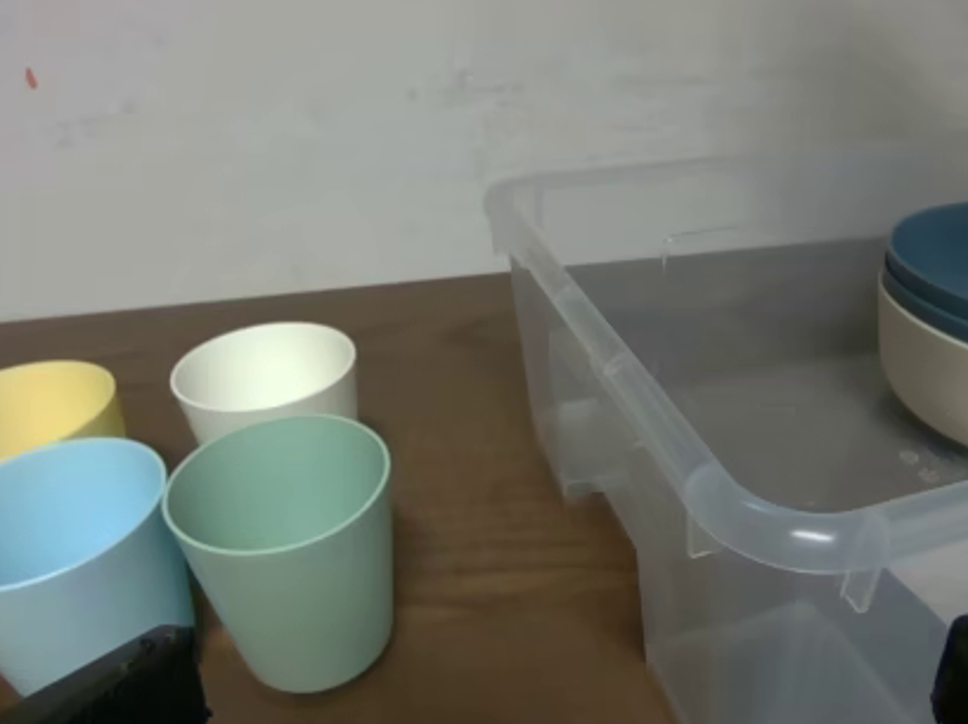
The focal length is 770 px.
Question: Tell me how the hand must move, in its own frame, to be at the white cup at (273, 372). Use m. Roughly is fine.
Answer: The fingertips will meet the white cup at (273, 372) after a gripper-frame move of 0.13 meters to the left, 0.08 meters down and 0.26 meters forward.

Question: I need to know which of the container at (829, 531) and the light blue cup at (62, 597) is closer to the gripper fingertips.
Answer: It's the container.

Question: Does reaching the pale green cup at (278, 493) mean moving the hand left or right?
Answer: Left!

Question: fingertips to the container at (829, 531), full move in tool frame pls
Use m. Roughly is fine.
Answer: In the end effector's own frame, reaching the container at (829, 531) takes a move of 0.06 meters to the right, 0.03 meters down and 0.06 meters forward.

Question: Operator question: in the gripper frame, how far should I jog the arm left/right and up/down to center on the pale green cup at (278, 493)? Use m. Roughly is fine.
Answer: Aligning the claw with the pale green cup at (278, 493) in the tool frame takes 0.11 meters to the left and 0.10 meters down.

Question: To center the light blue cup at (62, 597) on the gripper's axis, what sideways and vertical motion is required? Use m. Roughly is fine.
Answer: Move 0.15 meters to the left and 0.09 meters down.

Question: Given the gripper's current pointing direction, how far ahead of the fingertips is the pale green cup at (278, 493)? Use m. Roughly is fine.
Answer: Approximately 0.19 meters.

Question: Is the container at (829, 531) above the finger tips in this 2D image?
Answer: Yes.

